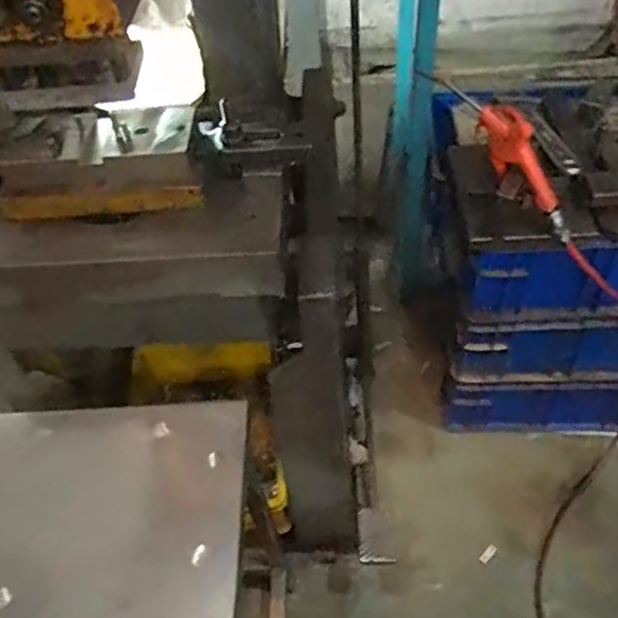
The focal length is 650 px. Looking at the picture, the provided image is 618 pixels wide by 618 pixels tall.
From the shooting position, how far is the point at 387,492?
3.748 feet

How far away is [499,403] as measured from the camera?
1.117 m

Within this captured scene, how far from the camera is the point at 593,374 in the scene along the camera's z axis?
1.041 meters

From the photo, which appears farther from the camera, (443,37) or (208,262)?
(443,37)

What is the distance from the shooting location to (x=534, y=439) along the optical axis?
116.8 centimetres

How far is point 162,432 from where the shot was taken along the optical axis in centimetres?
65.4

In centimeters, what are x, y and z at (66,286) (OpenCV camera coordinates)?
(-23.7, -2.2, 63.2)

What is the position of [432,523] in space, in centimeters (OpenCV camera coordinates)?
(21.1, 36.9, 110.9)

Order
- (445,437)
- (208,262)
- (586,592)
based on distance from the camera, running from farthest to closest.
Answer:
1. (445,437)
2. (586,592)
3. (208,262)

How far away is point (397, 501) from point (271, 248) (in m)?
0.675

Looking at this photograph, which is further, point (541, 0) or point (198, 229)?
point (541, 0)

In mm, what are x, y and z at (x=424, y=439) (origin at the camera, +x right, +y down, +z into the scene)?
(213, 241, 1193)

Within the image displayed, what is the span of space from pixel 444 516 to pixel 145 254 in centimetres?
75.6

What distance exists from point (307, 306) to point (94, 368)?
487mm

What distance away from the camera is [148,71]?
76.9cm

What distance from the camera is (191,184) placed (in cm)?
62.6

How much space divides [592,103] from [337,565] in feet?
2.767

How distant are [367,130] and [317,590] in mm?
1286

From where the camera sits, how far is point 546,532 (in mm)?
1077

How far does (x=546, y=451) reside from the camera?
1.149 meters

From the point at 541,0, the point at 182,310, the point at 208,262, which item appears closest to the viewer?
the point at 208,262

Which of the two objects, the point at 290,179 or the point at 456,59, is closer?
the point at 290,179

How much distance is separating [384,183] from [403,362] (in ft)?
1.683
